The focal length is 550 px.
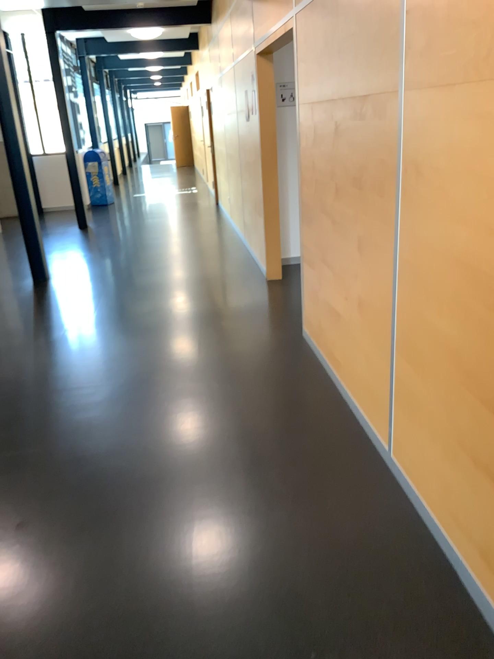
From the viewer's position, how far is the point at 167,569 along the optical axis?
202 cm

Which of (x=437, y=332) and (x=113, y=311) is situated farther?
(x=113, y=311)

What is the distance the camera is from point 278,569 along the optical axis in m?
1.99

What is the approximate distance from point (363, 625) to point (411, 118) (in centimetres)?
164

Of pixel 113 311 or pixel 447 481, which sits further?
pixel 113 311

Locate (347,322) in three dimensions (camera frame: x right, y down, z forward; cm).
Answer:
(52, 0, 285)

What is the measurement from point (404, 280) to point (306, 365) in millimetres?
1656

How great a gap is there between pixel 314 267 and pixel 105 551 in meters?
1.90

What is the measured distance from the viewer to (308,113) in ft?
10.1

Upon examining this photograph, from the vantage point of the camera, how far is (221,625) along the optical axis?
1773mm

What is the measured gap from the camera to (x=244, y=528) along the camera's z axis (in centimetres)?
219

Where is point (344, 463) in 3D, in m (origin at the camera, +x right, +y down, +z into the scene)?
(0.46, 0.66, 2.57)

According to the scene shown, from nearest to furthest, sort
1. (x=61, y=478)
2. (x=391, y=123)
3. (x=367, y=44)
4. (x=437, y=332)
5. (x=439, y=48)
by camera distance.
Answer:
(x=439, y=48) → (x=437, y=332) → (x=391, y=123) → (x=367, y=44) → (x=61, y=478)

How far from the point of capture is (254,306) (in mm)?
4848

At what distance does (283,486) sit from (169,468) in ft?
1.82

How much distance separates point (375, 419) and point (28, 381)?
2342 millimetres

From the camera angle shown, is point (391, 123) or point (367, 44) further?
point (367, 44)

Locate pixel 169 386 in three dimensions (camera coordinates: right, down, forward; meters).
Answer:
(-0.48, 0.40, 3.47)

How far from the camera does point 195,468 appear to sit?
8.54 feet

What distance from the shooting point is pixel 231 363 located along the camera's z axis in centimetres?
376

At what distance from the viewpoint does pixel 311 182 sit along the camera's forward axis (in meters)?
3.10

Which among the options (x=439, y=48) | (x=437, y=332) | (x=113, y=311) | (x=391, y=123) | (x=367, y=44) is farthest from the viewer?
(x=113, y=311)

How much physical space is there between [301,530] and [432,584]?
0.51 m
